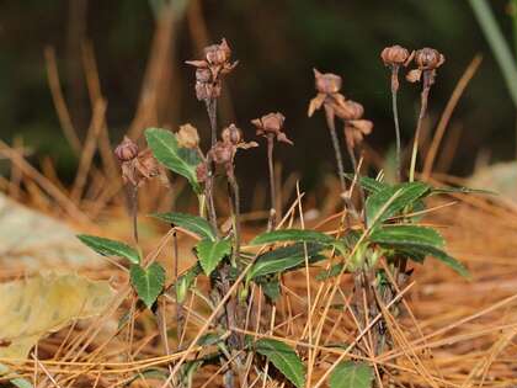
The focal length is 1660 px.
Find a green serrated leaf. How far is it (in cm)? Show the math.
Location: (416, 244)
Endpoints: (376, 229), (468, 272)
Size in the image = sqrt((468 - 376)^2 + (272 - 229)^2) = 102 px
Real size ≈ 2.7 cm
Depth = focal length * real size / size in the image = 1660 * 2.7 / 102 = 43.9 cm
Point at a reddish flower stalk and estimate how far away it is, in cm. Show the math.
Location: (211, 95)
Endpoints: (213, 46), (213, 226)
Size in the image = 226 - 46 = 180 px
Real size ≈ 4.9 cm
Depth = focal length * real size / size in the image = 1660 * 4.9 / 180 = 45.2 cm
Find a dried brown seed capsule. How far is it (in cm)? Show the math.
Location: (271, 126)
Endpoints: (255, 118), (292, 142)
Size in the image = sqrt((292 - 255)^2 + (142 - 118)^2) = 44 px
Real size ≈ 1.2 cm
Depth = focal length * real size / size in the image = 1660 * 1.2 / 44 = 45.3 cm
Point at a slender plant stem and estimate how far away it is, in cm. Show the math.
Location: (211, 165)
Endpoints: (212, 99), (216, 230)
Size in the image = sqrt((216 - 212)^2 + (230 - 99)^2) = 131 px
Real size ≈ 3.6 cm
Depth = focal length * real size / size in the image = 1660 * 3.6 / 131 = 45.6 cm
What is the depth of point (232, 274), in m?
0.468
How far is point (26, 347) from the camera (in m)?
0.507
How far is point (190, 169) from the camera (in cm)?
47.3
